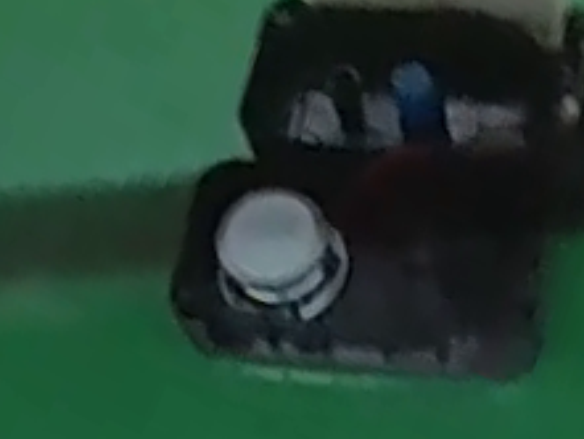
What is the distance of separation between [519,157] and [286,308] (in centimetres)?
13.7

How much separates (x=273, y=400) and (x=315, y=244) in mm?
214

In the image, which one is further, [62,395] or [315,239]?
[62,395]

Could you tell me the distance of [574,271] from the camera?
0.725 m

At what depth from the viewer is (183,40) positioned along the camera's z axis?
953 mm

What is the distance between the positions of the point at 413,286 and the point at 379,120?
0.315 ft

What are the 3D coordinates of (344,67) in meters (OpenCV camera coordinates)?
(0.028, -0.079, 0.770)

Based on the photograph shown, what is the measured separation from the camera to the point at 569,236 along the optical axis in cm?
72.3

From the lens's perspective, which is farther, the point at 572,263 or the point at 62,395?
the point at 62,395

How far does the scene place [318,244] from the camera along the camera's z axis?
71.9cm

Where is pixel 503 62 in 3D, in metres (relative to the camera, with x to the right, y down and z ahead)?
(0.107, -0.080, 0.750)

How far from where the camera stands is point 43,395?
0.932 meters

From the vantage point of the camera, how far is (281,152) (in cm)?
74.2

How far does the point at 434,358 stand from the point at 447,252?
0.055 meters

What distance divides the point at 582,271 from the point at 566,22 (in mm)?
127

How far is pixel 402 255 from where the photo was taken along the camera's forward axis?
734 millimetres

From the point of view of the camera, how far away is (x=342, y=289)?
2.407ft

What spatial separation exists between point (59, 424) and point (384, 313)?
0.939 ft

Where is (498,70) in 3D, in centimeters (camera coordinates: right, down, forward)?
(10.5, -7.6, 75.0)

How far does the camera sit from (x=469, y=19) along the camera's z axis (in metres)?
0.755
